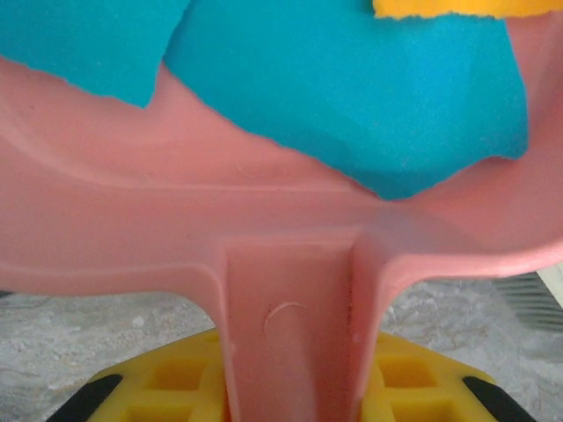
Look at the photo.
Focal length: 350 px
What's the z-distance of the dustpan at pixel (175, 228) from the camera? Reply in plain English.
Looks like 65 mm.
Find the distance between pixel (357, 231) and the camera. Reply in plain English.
I'd say 66 mm.
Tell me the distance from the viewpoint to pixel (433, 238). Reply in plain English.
I'd say 65 mm.
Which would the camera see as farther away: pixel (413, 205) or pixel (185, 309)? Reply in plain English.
Pixel (185, 309) is the more distant one.
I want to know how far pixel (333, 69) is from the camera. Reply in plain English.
74 mm.
